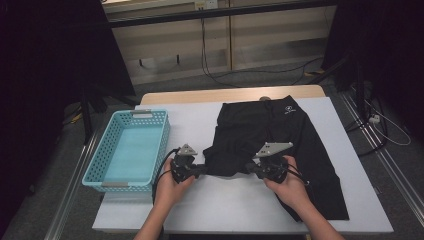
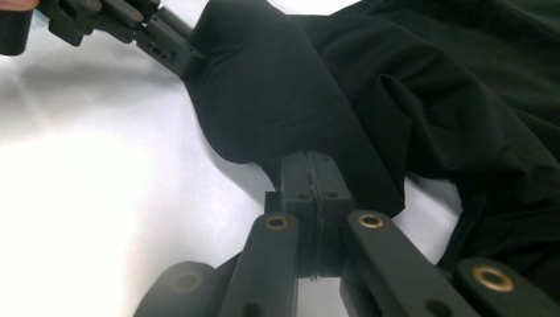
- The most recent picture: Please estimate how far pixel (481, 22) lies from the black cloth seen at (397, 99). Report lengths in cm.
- 12.9 centimetres
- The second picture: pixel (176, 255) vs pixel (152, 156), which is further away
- pixel (152, 156)
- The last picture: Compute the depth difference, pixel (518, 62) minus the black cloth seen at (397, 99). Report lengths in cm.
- 5.0 centimetres
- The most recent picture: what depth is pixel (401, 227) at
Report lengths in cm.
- 13.7 centimetres
